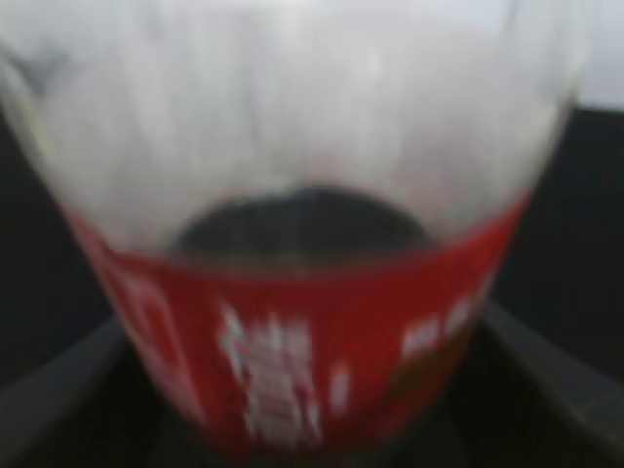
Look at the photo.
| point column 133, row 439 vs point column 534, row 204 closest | point column 133, row 439 |
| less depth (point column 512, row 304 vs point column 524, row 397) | point column 524, row 397 |
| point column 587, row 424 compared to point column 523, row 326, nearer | point column 587, row 424 |
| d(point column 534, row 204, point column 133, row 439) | 211 mm |
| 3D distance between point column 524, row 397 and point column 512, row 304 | 135 mm |
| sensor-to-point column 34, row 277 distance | 211 mm |
